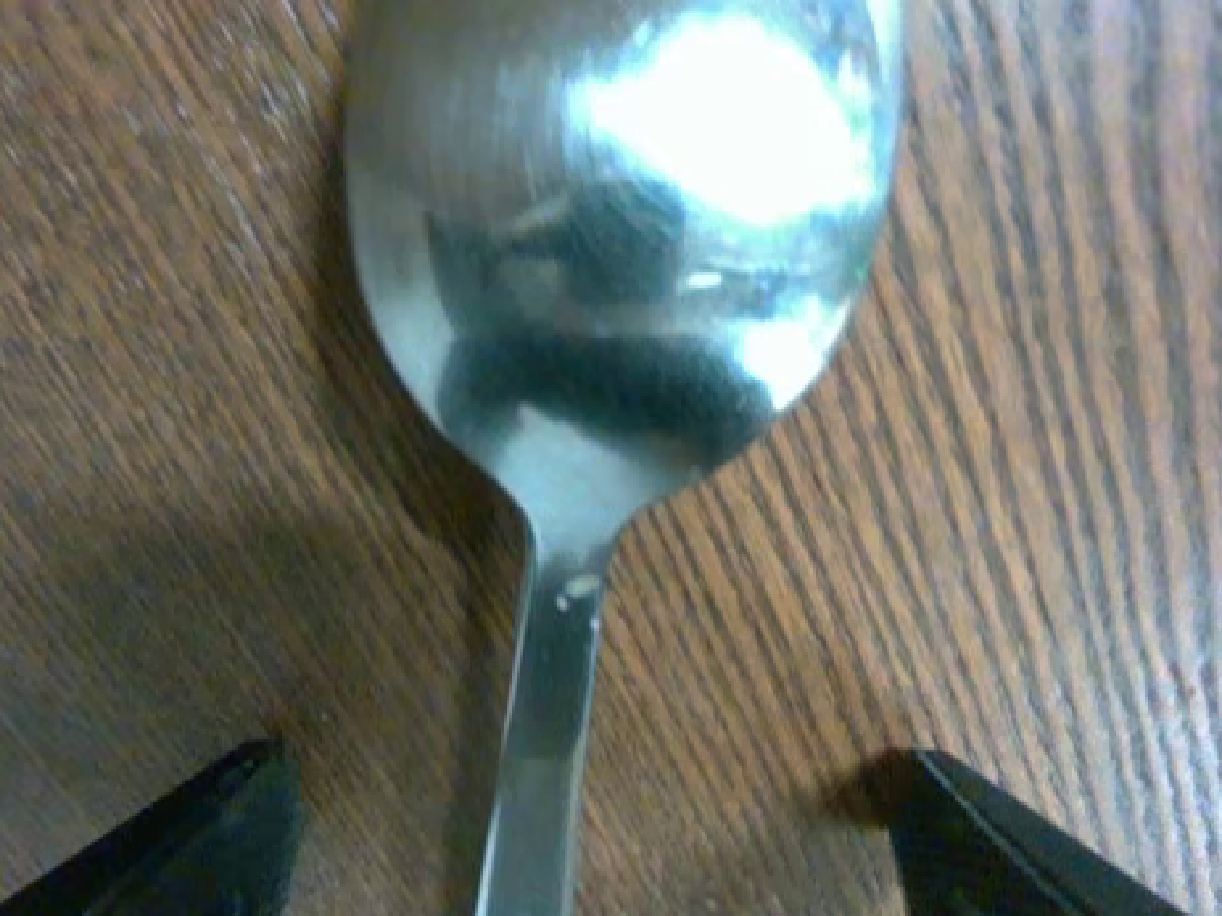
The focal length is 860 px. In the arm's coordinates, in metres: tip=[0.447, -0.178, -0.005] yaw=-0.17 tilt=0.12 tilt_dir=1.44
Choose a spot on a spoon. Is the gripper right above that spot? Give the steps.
Spoon: pixel (624, 154)
Where the gripper would land: (587, 786)
Gap right in the picture ≈ 0.002 m
Gap up in the picture ≈ 0.065 m
Picture right, in the arm's axes = (cos(yaw), sin(yaw)) = (cos(-0.17), sin(-0.17)) = (0.986, -0.169)
Picture up, in the arm's axes = (-sin(yaw), cos(yaw)) = (0.169, 0.986)
Move = gap right · picture right + gap up · picture up = 0.002 · (0.986, -0.169) + 0.065 · (0.169, 0.986) = (0.013, 0.064) m
Goal = tip + move = (0.447, -0.178) + (0.013, 0.064) = (0.460, -0.114) m
Length of the move = √(0.013² + 0.064²) = 0.065 m
Lined up (within 0.02 m)? 0.065 ≥ 0.02, so no
